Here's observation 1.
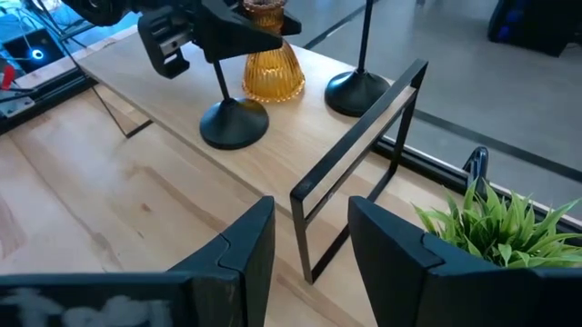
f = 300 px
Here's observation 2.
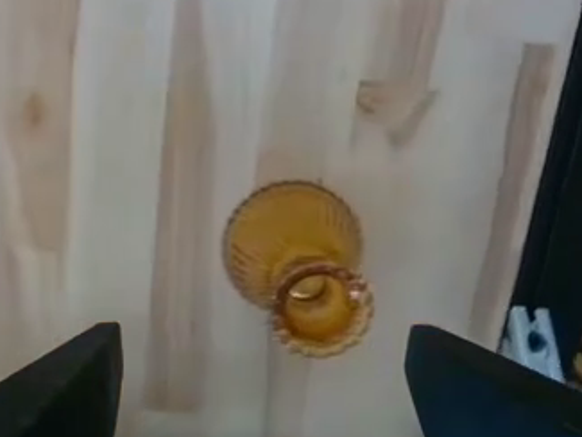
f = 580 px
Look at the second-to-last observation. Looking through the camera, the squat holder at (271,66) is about 29.7 cm away.
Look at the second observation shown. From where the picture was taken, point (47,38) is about 25.2 cm away.
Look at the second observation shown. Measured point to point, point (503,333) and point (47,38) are 26.3 cm apart.
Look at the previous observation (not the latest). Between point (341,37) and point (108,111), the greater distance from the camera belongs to point (341,37).
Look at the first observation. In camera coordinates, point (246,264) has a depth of 6.1 cm.
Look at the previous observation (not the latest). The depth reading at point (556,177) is 134.5 cm.
